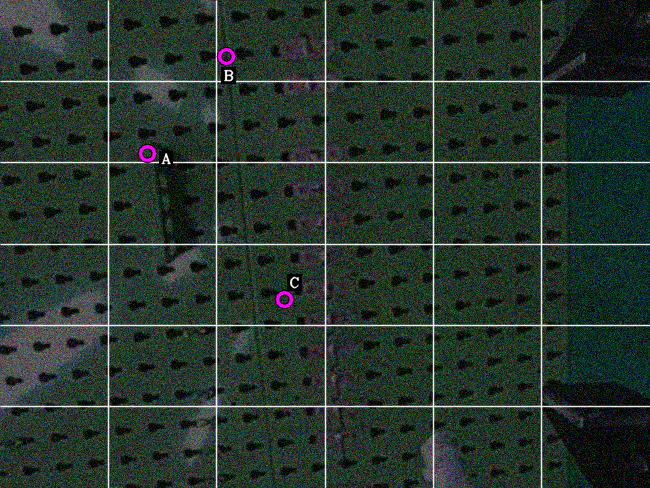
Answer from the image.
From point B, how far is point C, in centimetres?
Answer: 36.6 centimetres
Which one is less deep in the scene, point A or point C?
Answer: point A
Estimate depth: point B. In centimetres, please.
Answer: 62.4 centimetres
